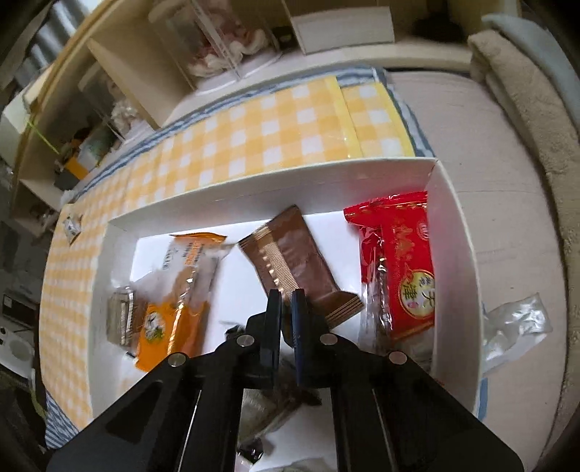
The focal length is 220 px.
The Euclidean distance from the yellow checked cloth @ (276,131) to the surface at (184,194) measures 4.3 inches.
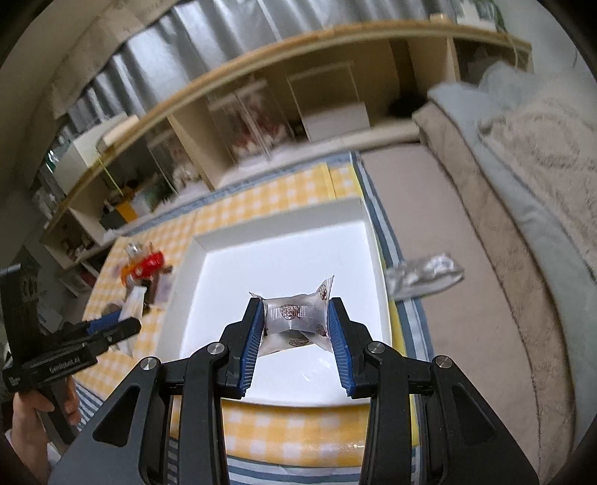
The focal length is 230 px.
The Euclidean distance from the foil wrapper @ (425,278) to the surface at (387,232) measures 3.9 inches.
